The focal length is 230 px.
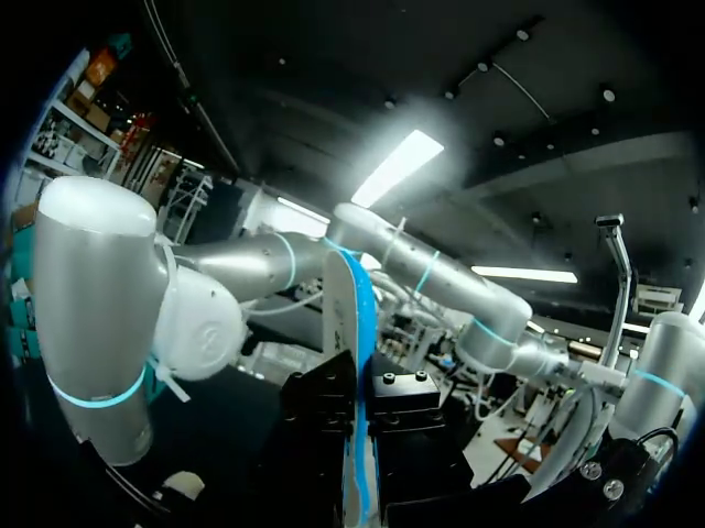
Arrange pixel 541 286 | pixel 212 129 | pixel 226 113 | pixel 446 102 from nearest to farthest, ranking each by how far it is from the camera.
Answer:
pixel 446 102
pixel 226 113
pixel 212 129
pixel 541 286

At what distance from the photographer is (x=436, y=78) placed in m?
1.405

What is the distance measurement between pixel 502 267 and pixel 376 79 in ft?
12.446

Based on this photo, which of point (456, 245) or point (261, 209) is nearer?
point (456, 245)

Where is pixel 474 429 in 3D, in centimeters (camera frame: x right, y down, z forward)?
(114.4, 158.8, 171.0)

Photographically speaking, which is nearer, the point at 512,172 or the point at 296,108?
the point at 512,172

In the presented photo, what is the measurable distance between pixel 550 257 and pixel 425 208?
7.863ft

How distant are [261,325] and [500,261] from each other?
4.293 m

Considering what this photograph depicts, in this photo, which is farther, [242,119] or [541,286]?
[541,286]

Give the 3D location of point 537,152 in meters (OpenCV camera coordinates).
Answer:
(1.587, -1.056, 1.424)

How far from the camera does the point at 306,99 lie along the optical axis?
2.168m

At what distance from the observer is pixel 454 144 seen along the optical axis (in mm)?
2077

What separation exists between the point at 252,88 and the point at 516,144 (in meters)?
3.141

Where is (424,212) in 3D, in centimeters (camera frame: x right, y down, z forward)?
(105.8, -93.1, 359.7)

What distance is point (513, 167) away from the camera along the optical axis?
1.726 metres

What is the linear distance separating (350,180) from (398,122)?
164.9cm

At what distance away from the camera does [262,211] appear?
474.6 cm

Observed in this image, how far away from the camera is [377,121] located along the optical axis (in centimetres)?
221.5

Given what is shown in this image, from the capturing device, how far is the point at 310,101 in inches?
86.39

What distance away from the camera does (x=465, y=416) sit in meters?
1.633

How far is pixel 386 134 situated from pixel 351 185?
1483mm

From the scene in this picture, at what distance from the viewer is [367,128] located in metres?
2.376

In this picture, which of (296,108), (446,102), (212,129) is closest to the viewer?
(446,102)
